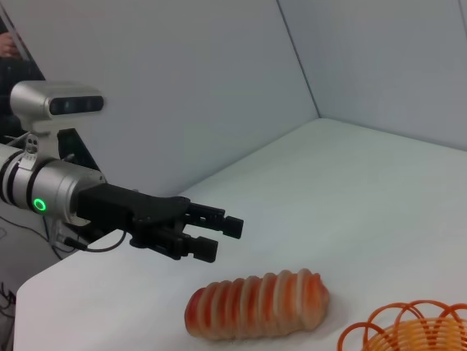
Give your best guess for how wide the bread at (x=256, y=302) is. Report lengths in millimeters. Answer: About 62 mm.
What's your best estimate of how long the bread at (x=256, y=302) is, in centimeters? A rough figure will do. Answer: About 15 cm.
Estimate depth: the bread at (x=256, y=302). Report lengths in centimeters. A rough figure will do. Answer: About 49 cm.
